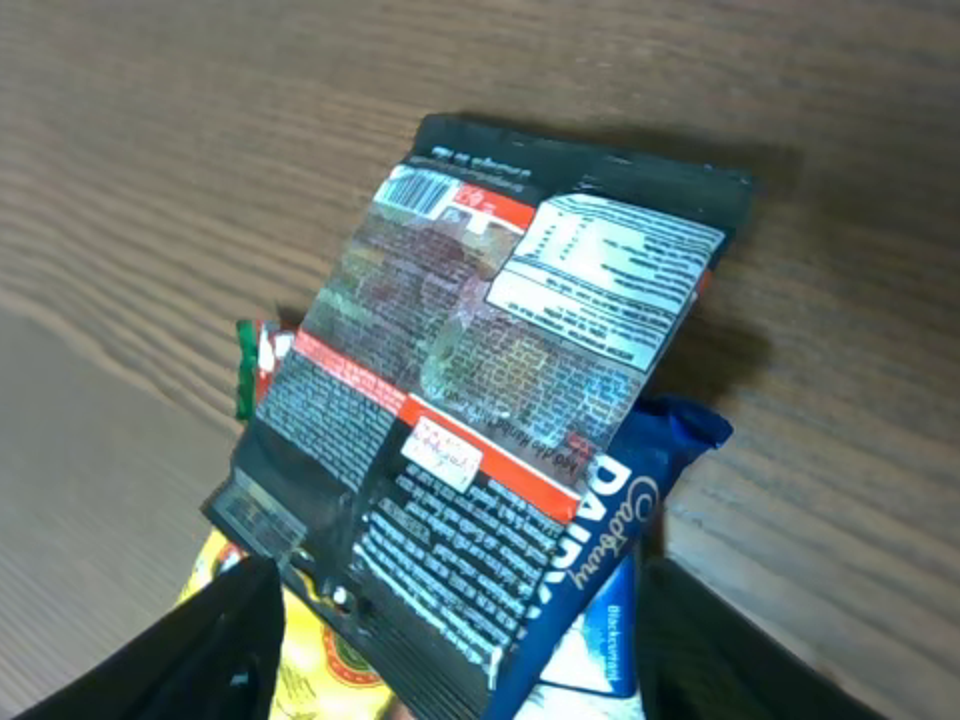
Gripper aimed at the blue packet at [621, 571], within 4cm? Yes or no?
No
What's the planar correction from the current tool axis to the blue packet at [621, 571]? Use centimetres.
right: 5, then down: 5
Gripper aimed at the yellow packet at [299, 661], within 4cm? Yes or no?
No
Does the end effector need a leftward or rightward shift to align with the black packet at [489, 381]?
right
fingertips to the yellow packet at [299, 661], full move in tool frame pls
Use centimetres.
left: 5, then down: 10, then forward: 7
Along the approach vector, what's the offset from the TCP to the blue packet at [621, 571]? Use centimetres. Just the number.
6
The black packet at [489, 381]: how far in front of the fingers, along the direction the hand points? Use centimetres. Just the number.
9
